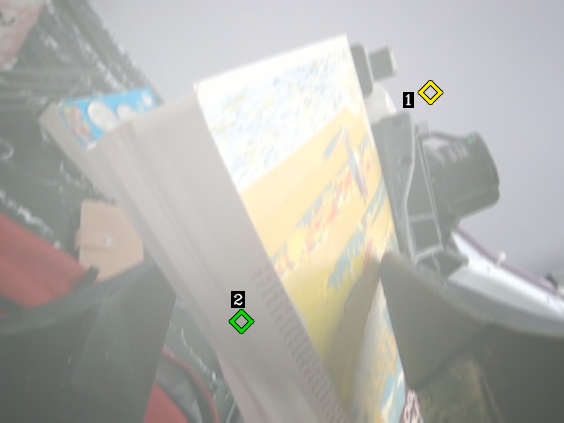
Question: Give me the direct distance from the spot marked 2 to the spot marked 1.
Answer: 65.6 centimetres.

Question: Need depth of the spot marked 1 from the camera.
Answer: 62.7 centimetres.

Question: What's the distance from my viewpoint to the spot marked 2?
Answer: 9.1 centimetres.

